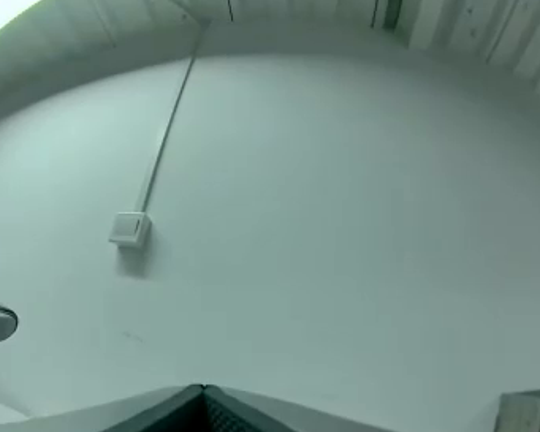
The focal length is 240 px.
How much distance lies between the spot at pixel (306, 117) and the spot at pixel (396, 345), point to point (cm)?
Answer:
Somewhere around 64.0 centimeters.
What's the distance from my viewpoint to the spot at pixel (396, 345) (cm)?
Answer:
The camera is 45.0 centimeters from the spot at pixel (396, 345).
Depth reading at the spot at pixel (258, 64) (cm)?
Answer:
The depth is 88.6 centimeters.
